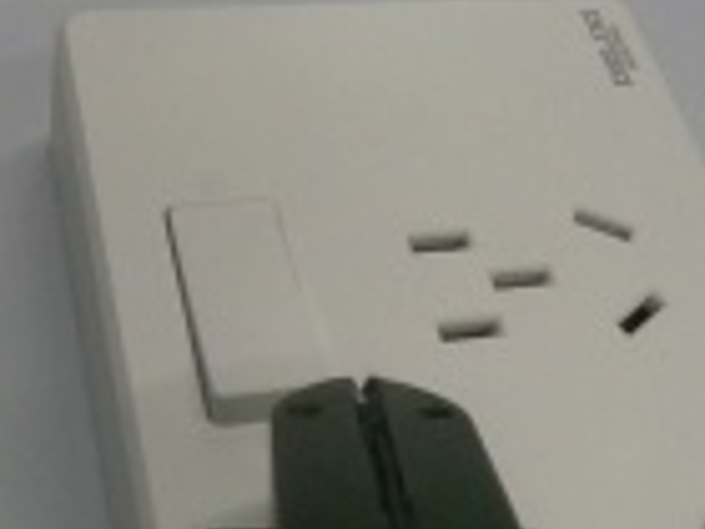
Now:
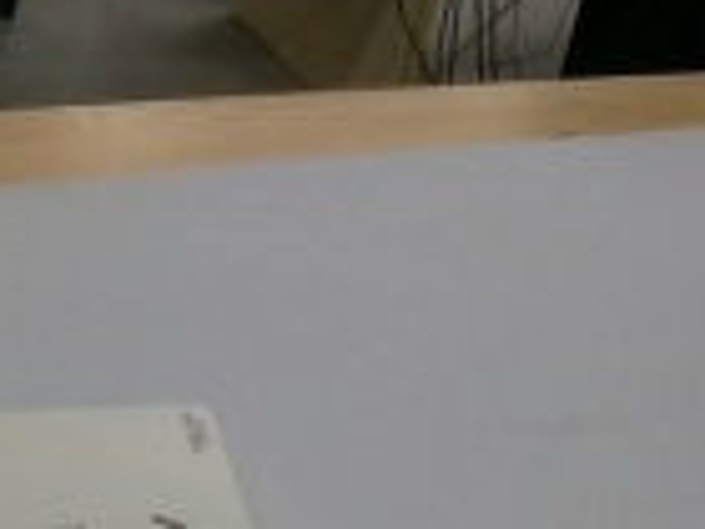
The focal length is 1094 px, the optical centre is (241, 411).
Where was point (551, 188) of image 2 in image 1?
out of view
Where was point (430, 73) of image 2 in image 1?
out of view
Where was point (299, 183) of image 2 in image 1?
out of view
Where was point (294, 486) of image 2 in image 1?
out of view
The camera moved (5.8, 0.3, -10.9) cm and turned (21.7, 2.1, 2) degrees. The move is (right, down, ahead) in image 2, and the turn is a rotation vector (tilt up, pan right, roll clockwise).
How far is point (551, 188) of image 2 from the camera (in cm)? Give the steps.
Match in image 1: out of view, so can't triangulate
Depth by eye ≈ 47.4 cm
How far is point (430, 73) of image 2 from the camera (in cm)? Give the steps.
Match in image 1: out of view, so can't triangulate
Depth by eye ≈ 177.5 cm
